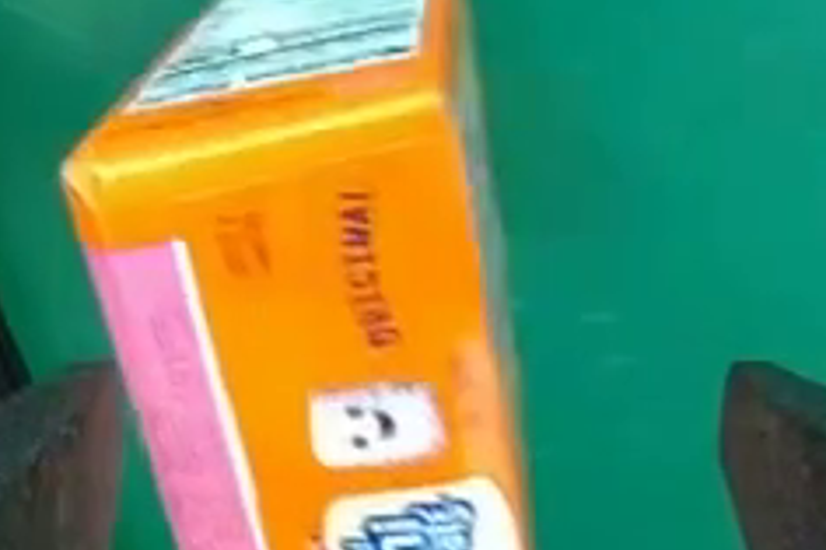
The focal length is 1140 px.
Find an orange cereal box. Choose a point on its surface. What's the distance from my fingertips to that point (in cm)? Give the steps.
Where the fingertips would meet: pixel (427, 409), depth ≈ 11.0 cm
Orange cereal box: pixel (313, 359), depth ≈ 12.5 cm
Forward = object depth - fingertip depth = 12.5 - 11.0 = 1.5 cm
Right of the fingertips ≈ -1.1 cm
Down from the fingertips ≈ -0.3 cm
Straight-line distance = sqrt(forward^2 + right^2 + down^2) = sqrt(1.5^2 + (-1.1)^2 + (-0.3)^2) = 1.9 cm
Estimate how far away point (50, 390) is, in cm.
9.7
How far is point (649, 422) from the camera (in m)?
0.273
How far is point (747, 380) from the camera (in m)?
0.102
